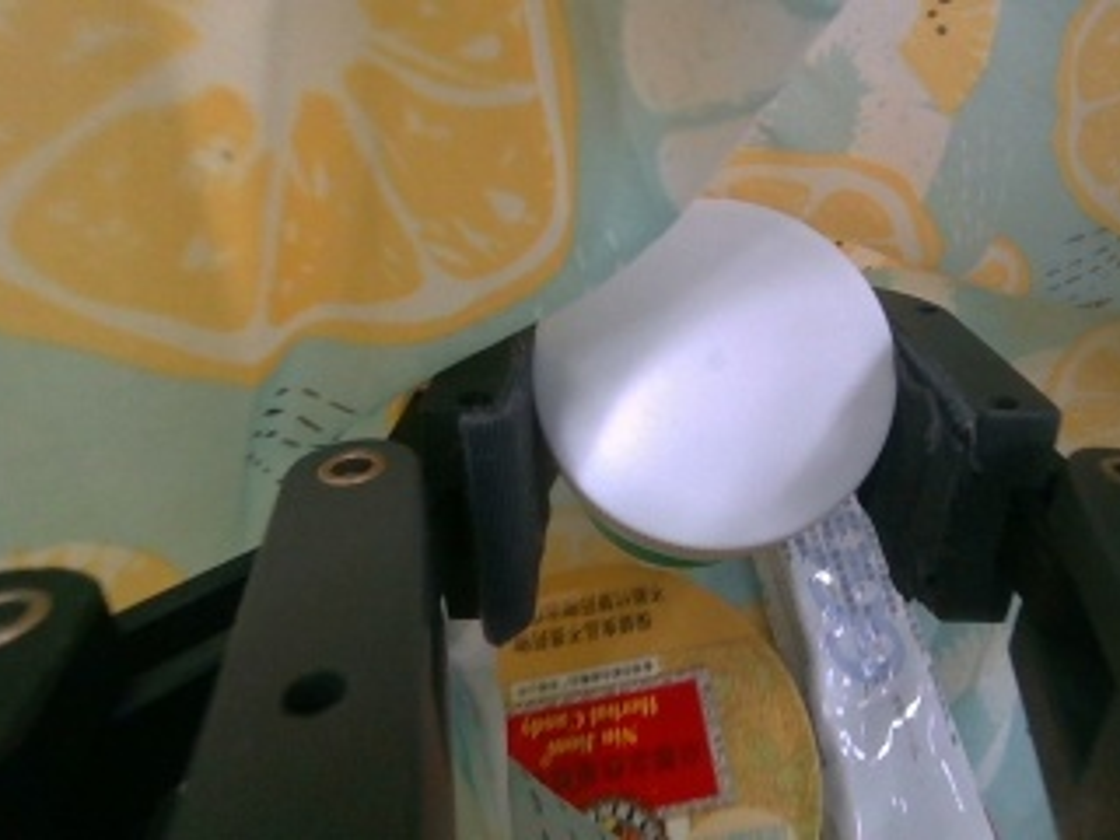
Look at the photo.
- Ignore everything else; how wide is the red label? Tell me briefly.
- Around 1.5 centimeters across.
- how long the red label in real life
Tell me briefly.
- Best guess, 3.0 centimeters.
